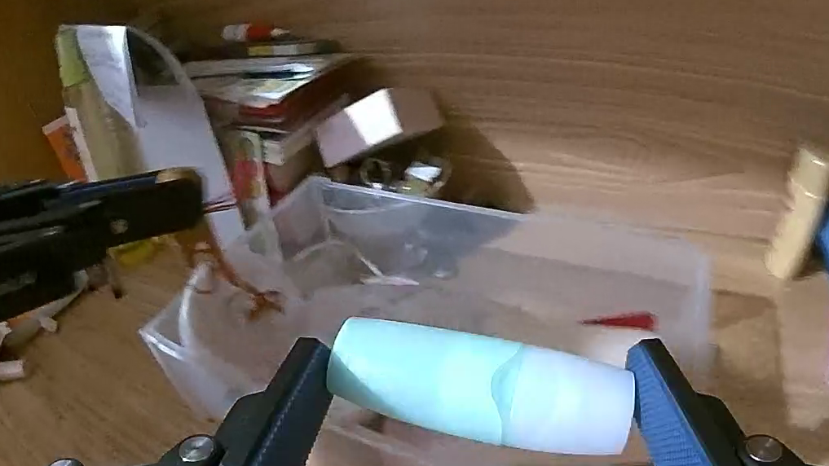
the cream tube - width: 0.9in
